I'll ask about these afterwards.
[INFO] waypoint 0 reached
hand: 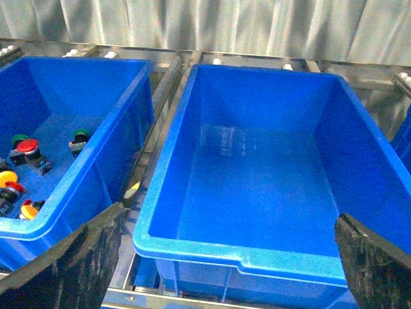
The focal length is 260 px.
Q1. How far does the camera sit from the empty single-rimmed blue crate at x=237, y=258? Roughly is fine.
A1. Approximately 252 mm.

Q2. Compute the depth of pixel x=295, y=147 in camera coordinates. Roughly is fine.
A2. Looks like 673 mm.

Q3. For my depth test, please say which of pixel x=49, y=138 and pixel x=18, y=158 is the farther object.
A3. Pixel x=49, y=138 is farther.

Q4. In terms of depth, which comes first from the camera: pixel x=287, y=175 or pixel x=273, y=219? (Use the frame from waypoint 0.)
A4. Pixel x=273, y=219, by the look of it.

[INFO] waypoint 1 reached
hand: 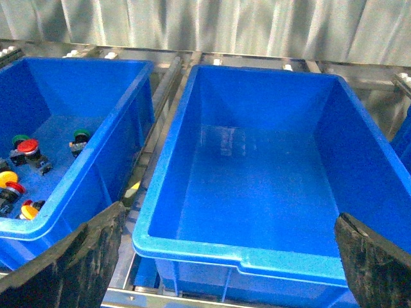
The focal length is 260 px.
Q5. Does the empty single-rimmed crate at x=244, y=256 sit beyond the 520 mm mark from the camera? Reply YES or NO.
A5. NO.

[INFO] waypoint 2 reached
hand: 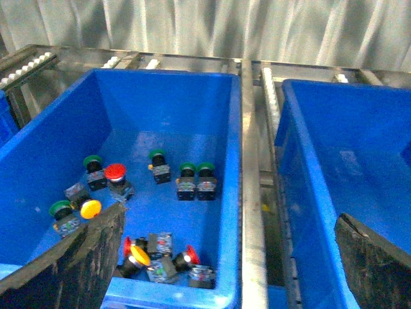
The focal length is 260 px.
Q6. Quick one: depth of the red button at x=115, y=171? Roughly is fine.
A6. 512 mm or so.

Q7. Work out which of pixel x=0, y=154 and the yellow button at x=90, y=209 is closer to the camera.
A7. Pixel x=0, y=154 is closer to the camera.

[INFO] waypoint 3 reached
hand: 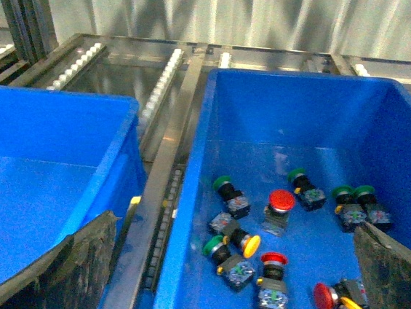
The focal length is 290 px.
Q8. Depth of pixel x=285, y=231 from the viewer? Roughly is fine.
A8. Close to 462 mm.

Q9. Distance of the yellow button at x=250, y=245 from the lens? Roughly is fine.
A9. Maybe 400 mm.

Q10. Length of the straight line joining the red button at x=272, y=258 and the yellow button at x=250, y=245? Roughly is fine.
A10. Best guess: 33 mm.

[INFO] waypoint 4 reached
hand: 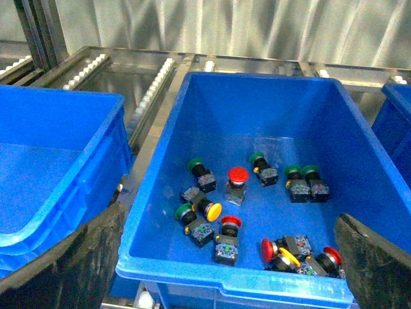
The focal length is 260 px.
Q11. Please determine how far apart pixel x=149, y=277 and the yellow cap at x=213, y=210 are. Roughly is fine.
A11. I get 228 mm.

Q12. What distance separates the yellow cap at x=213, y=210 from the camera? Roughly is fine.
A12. Around 470 mm.

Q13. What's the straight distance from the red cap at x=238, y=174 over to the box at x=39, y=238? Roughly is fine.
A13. About 348 mm, straight-line.

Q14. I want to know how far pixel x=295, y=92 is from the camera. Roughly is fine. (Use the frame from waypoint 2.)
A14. Roughly 614 mm.

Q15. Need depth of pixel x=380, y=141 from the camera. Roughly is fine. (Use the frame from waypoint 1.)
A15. The depth is 412 mm.

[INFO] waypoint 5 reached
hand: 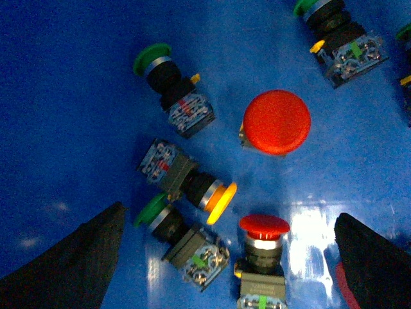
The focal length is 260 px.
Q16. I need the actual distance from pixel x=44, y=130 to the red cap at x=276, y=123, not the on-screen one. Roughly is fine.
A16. I get 212 mm.

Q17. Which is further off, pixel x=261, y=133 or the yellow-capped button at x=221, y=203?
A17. The farther one is the yellow-capped button at x=221, y=203.

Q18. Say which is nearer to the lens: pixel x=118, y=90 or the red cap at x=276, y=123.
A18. The red cap at x=276, y=123 is nearer the lens.

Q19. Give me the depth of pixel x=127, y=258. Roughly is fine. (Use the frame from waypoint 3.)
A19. Roughly 373 mm.

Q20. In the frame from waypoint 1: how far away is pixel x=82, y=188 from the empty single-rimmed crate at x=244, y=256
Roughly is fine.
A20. It comes to 244 mm.

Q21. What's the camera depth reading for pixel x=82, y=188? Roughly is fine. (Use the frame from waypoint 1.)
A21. 360 mm from the camera.

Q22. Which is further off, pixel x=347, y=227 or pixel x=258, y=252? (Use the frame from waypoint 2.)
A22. It's pixel x=258, y=252.

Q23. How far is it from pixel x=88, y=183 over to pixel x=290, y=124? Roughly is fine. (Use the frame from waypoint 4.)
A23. About 514 mm.

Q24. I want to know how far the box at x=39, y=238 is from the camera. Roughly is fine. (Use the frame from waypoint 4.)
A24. About 294 mm.

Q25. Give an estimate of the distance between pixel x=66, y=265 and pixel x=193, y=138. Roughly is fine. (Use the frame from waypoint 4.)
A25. Approximately 610 mm.

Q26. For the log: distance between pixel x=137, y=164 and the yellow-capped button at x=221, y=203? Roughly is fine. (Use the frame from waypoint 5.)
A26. Best guess: 85 mm.

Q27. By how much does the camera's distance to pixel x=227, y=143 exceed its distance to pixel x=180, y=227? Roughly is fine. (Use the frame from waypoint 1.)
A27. Pixel x=227, y=143 is 205 mm farther back.

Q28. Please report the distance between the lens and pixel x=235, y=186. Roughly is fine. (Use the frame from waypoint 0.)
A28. That's 565 mm.

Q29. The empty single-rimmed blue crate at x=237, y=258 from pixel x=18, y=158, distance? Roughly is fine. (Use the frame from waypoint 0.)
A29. Best guess: 569 mm.

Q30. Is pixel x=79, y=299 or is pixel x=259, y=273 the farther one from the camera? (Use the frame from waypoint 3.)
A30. Pixel x=259, y=273, it's more distant.

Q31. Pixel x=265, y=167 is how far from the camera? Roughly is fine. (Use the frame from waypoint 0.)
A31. It's 615 mm away.

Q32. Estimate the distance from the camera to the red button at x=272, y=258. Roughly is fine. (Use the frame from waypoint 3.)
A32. It's roughly 391 mm from the lens.

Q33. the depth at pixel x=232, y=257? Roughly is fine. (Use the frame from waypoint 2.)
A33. That's 270 mm.

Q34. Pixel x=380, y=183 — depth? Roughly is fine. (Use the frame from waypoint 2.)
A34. Maybe 583 mm.

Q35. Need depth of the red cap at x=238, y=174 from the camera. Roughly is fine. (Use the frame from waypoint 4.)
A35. Roughly 520 mm from the viewpoint.

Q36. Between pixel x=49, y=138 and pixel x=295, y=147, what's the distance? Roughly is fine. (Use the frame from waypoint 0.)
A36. Looks like 649 mm.

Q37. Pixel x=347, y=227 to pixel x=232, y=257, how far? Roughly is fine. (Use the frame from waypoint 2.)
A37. They're about 196 mm apart.

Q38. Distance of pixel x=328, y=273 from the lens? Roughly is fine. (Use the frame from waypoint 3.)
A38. Somewhere near 403 mm.

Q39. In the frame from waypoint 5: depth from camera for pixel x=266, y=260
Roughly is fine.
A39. Close to 179 mm.

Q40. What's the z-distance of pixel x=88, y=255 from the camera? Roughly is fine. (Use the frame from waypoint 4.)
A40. Maybe 73 mm.

